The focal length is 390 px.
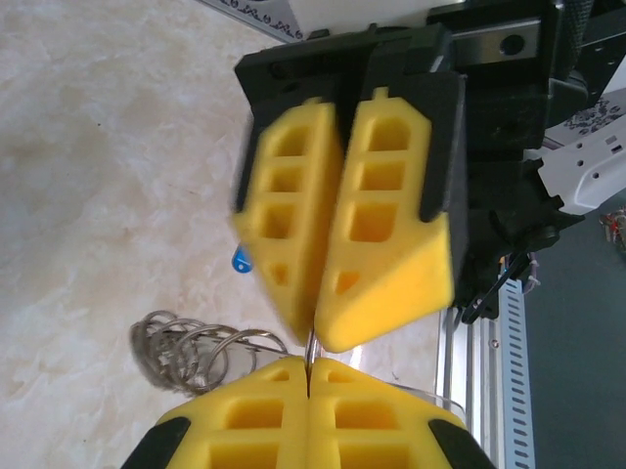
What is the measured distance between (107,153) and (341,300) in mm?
406

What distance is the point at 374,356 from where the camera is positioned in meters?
0.410

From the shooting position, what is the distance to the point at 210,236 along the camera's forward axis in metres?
0.408

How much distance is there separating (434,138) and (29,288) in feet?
1.208

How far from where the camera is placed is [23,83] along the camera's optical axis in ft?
1.354

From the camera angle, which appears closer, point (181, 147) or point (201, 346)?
point (201, 346)

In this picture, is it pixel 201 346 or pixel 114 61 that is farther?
pixel 114 61

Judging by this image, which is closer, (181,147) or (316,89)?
(316,89)

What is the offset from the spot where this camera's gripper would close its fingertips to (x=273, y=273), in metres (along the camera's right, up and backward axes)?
(-0.009, 0.025, -0.002)

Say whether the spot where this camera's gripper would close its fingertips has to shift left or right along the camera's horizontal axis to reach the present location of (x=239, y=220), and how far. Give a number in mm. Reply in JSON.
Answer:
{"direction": "left", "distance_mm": 19}

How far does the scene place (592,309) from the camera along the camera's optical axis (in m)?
0.556

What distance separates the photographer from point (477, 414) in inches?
16.54

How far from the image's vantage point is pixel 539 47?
10.6 cm

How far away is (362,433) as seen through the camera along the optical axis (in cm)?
6.1

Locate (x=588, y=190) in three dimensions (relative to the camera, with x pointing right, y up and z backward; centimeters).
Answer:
(27.4, 4.6, -36.9)

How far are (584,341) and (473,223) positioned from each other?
0.779 ft

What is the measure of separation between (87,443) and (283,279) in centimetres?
30.1

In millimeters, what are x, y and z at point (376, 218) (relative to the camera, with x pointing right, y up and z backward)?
(17, 5, -92)

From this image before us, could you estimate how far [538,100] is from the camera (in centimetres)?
11.1

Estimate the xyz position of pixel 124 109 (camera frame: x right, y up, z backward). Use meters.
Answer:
(-0.210, 0.148, -0.440)

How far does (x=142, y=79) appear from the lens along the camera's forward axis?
46.8 centimetres

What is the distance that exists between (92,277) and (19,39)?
0.306 meters

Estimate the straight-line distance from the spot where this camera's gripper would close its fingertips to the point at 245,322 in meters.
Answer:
0.297

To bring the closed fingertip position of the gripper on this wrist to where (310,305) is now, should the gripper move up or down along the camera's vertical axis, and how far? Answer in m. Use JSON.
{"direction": "up", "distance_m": 0.018}

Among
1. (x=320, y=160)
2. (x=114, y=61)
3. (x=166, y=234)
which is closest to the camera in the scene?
(x=320, y=160)

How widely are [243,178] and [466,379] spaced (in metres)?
0.421

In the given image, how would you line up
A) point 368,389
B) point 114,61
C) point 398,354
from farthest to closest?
point 114,61, point 398,354, point 368,389
